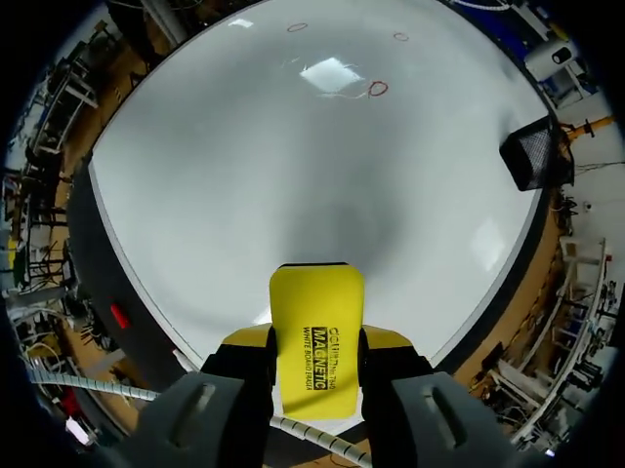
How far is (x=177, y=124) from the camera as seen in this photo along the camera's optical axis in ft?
0.56

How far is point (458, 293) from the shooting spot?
0.577 ft

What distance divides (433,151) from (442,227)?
79 mm

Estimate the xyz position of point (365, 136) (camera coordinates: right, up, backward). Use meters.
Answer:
(0.045, 0.095, -0.172)

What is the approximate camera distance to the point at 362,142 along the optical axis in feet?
0.57

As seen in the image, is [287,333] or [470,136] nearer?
[287,333]

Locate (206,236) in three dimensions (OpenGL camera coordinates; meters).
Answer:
(-0.103, 0.002, -0.172)

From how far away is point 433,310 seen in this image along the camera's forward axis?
17.5 centimetres

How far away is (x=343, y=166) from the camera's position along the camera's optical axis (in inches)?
6.79

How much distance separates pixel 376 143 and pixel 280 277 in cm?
15.1

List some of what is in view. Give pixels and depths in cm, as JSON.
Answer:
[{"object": "yellow block eraser", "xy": [314, 323], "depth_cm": 9.2}]

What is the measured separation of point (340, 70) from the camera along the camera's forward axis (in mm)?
171

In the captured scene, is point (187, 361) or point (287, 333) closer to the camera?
point (287, 333)

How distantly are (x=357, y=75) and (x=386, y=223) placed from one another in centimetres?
16.8

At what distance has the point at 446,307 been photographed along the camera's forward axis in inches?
6.92

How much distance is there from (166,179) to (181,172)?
0.02 meters

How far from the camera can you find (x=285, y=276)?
9.5 centimetres
